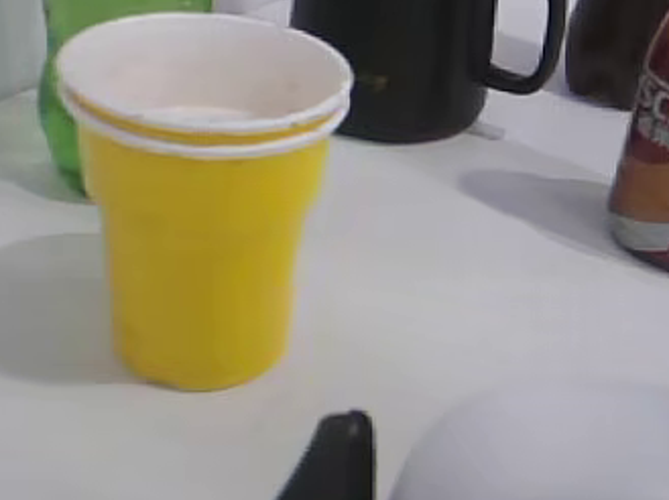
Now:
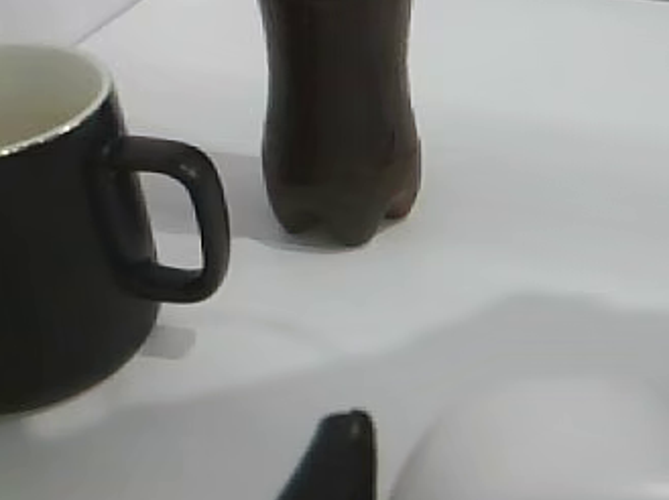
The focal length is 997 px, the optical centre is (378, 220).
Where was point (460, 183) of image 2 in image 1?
out of view
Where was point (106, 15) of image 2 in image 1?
out of view
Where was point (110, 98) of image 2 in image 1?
out of view
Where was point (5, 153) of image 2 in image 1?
out of view
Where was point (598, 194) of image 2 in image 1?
out of view
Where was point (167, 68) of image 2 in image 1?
out of view
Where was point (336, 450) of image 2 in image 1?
on the gripper
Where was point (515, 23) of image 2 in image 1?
out of view
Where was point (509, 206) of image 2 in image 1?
out of view
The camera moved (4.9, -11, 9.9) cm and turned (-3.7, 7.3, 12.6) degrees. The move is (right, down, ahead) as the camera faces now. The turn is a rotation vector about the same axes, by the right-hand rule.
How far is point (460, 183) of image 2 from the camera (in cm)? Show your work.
Match in image 1: out of view, so can't triangulate
Depth ≈ 41.6 cm
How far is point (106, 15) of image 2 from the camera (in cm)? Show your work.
Match in image 1: out of view, so can't triangulate
Depth ≈ 56.1 cm
